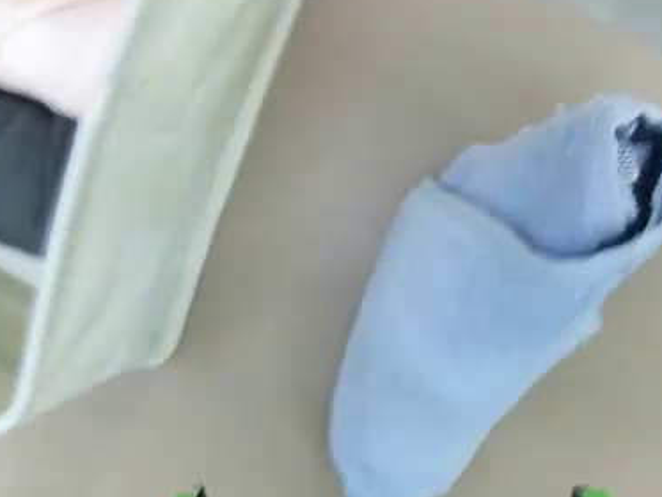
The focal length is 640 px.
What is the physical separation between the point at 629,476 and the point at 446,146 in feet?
0.696

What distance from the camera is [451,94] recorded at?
33.0cm

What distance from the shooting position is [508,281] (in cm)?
17.2

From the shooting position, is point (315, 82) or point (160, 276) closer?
point (160, 276)

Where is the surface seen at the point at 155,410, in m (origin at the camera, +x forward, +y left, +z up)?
(0.370, 0.107, -0.095)

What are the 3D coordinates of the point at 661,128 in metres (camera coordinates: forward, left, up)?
(0.140, -0.079, 0.031)

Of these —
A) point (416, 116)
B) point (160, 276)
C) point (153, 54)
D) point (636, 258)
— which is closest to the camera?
point (636, 258)

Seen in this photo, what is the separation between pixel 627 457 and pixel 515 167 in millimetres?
226

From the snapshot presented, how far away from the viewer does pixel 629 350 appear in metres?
0.320

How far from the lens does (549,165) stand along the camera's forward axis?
0.540 feet

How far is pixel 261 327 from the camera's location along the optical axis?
13.98 inches

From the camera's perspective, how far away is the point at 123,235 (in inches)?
10.20

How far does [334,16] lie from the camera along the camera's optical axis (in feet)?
1.108

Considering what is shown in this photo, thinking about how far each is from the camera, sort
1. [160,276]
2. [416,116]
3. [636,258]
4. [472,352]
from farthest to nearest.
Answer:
[416,116]
[160,276]
[472,352]
[636,258]

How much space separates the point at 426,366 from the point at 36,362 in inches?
5.83

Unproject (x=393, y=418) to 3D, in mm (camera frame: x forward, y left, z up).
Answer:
(264, -26, -71)

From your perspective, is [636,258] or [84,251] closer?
[636,258]

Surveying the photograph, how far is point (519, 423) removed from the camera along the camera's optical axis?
13.09 inches

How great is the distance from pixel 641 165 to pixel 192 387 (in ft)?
0.953

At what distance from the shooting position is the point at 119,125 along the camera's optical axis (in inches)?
8.92

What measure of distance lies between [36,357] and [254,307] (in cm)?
14.8

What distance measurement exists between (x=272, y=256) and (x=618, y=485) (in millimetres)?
236

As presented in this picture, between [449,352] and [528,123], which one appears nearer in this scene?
[449,352]
